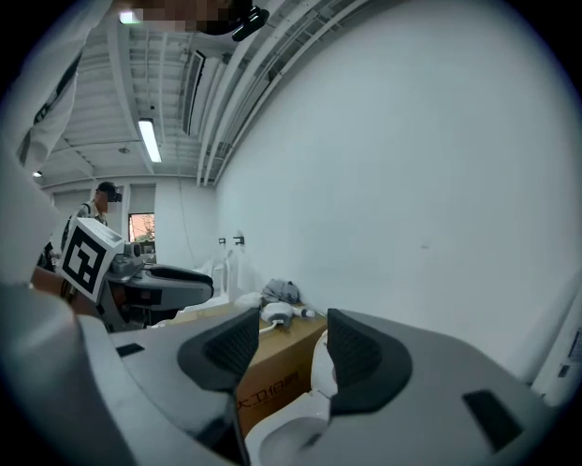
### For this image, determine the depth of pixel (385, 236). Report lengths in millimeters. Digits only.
482

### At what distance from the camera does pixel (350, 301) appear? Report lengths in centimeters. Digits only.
59.2

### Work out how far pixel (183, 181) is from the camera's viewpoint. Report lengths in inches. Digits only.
110.6

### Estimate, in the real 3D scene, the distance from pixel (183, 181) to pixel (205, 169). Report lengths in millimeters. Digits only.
849

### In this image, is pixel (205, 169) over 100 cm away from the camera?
yes

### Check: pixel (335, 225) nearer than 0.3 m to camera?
no

